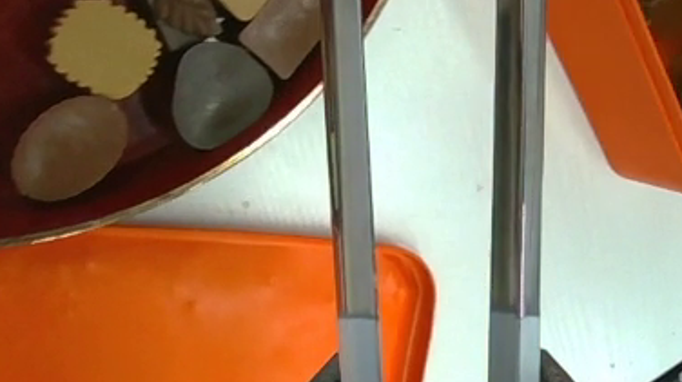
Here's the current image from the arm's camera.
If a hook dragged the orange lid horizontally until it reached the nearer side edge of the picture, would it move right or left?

left

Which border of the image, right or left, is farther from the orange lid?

right

